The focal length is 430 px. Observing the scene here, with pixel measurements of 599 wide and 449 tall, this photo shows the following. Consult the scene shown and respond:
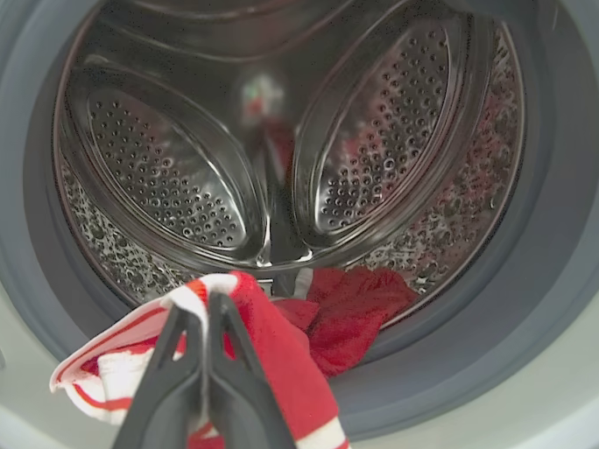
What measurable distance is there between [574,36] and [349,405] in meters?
0.227

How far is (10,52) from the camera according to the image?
16.0 cm

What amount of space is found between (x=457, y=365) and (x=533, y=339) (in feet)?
0.143

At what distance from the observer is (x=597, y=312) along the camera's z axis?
0.880 ft

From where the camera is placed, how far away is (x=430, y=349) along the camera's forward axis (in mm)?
287

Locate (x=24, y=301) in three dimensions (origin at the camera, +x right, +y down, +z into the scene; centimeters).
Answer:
(-15.1, 4.2, 21.1)

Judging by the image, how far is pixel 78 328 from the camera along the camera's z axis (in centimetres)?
23.5

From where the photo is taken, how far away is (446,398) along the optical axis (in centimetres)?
28.2

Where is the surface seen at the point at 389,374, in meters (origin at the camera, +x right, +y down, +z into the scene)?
(0.058, 0.099, 0.290)

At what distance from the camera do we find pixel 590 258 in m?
0.247

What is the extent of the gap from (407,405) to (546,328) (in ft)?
0.297

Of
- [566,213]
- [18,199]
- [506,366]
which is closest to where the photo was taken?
[18,199]

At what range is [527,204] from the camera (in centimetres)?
25.5

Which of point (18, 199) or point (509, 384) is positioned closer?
point (18, 199)

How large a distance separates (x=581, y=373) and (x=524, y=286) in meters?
0.080

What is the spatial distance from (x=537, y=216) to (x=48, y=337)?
278 mm

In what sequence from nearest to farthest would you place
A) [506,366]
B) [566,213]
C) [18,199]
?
[18,199]
[566,213]
[506,366]

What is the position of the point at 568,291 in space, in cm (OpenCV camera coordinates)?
(14.1, 3.7, 25.4)

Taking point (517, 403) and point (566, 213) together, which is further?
point (517, 403)

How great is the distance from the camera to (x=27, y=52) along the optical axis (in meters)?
0.163

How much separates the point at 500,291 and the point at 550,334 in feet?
0.121

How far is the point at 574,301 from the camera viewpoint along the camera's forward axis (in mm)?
259
